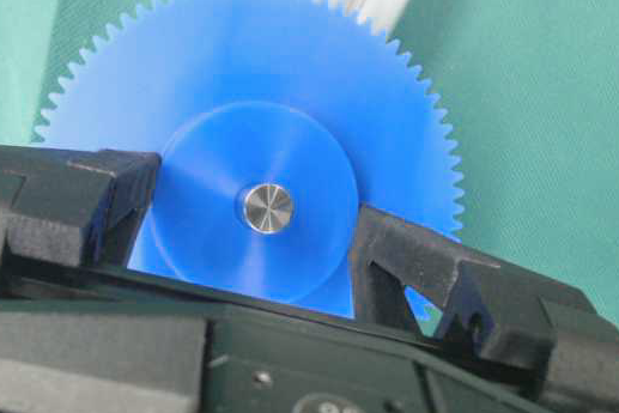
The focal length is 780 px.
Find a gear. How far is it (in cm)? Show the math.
Pixel: (261, 91)
Edge pixels: (150, 11), (345, 255)
Span in the image = √((345 − 150)² + (255 − 11)²) = 312 px
True span ≈ 7.1 cm
Distance = focal length × true span / span in the image = 780 × 7.1 / 312 = 17.8 cm
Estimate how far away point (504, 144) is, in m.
0.269
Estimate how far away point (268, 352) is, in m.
0.095
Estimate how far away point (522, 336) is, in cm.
12.1
